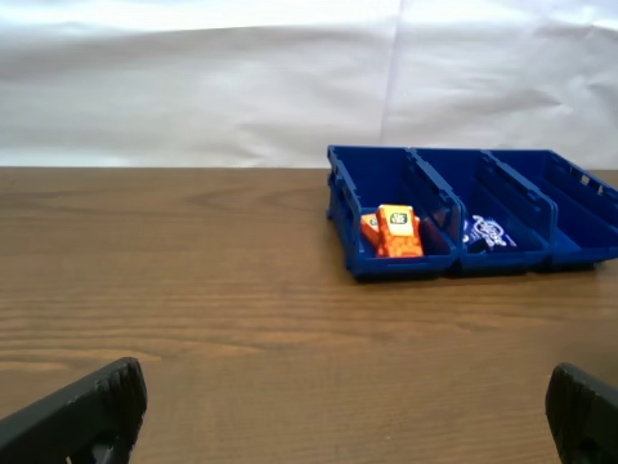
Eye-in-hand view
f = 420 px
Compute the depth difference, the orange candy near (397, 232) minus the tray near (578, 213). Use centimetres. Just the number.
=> -6.1
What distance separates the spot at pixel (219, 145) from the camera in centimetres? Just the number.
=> 59.5
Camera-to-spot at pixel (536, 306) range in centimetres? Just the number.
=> 38.3
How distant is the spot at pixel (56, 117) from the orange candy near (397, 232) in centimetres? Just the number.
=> 46.3
